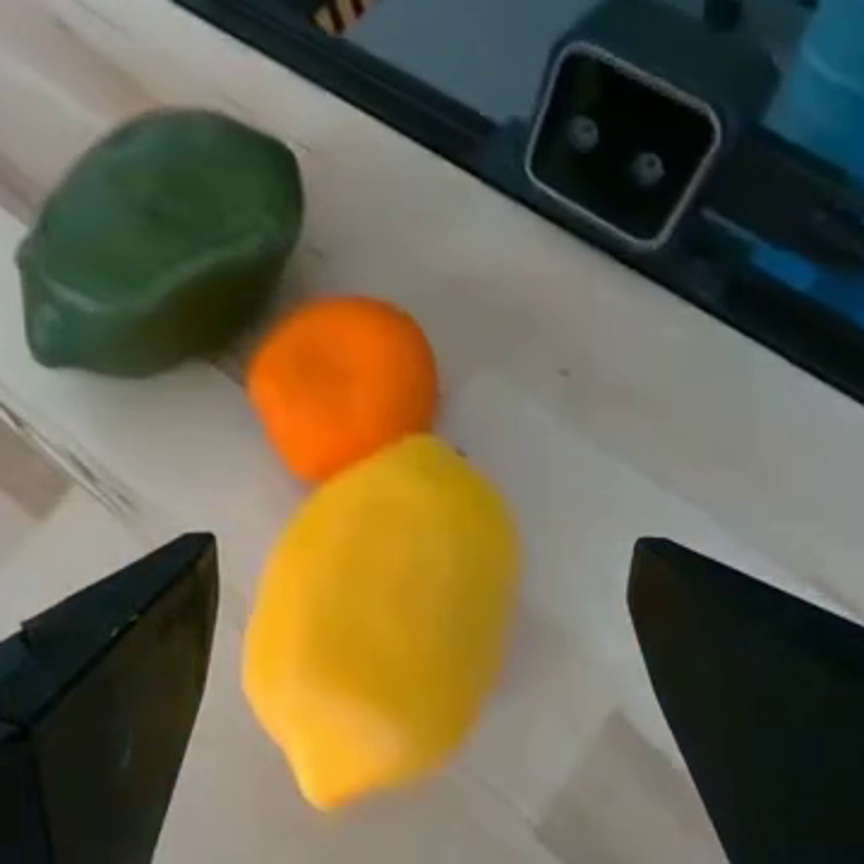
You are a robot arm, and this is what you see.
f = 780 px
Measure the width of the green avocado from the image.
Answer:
0.054 meters
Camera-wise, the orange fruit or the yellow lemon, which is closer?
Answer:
the yellow lemon
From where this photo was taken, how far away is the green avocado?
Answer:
0.162 meters
